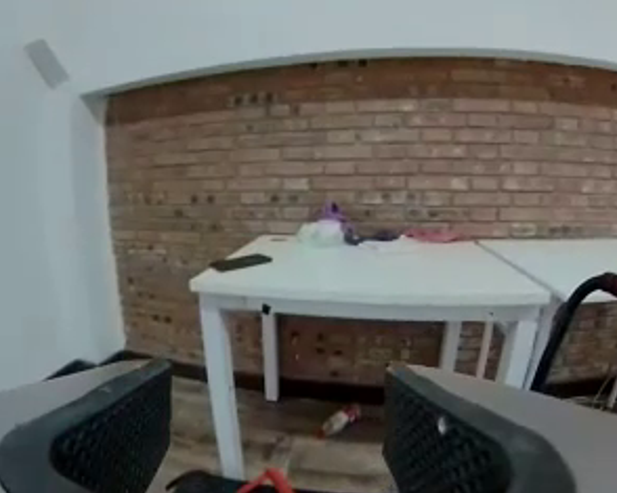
For this image, determine the depth of point <215, 464>. [cm] A rough figure will do. Write numbers in words.
Answer: One hundred one centimetres.
Compute the depth of point <517, 351> in camera coordinates. [cm] A rough figure will do. Write numbers in words.
Answer: Sixty-five centimetres.
Tell me the distance from the viewpoint to point <420, 229>. [cm] A rough figure will do. Write numbers in words.
Answer: One hundred nineteen centimetres.
Of point <416, 282> and point <406, 334>, which is a longer way from the camera?
Answer: Point <406, 334>.
